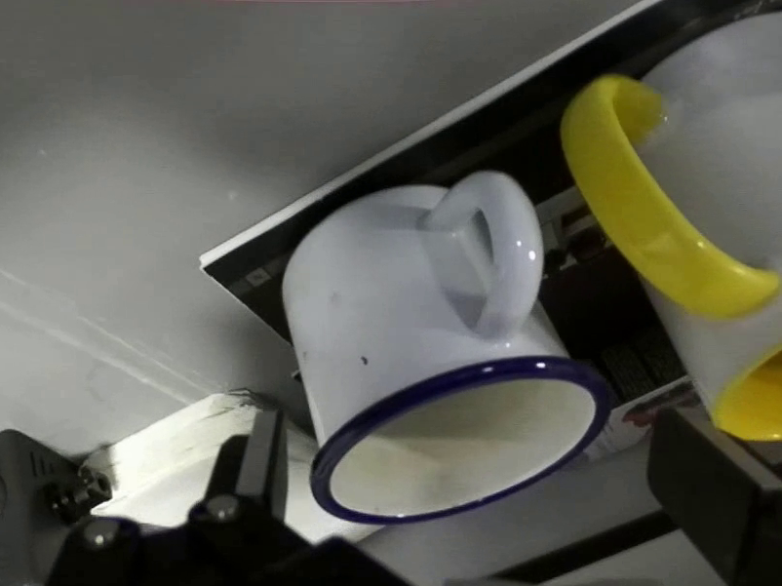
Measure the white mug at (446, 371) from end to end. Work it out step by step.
Actual size ≈ 11.1 cm
Edge pixels: (412, 186), (472, 506)
Apparent size = √((472 - 412)² + (506 - 186)²) = 326 px
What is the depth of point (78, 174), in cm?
18.6
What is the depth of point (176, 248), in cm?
21.6
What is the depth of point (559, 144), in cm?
21.6
